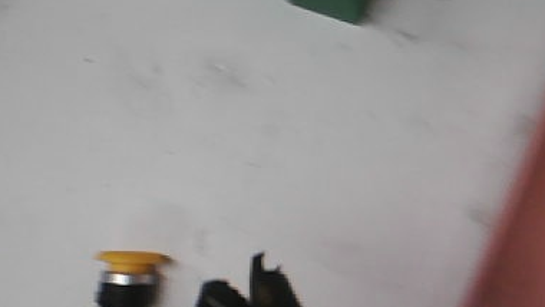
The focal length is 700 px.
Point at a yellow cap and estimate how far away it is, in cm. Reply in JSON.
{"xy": [121, 263], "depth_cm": 39.7}
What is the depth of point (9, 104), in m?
0.463
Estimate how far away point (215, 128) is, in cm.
42.7
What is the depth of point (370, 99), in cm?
40.8
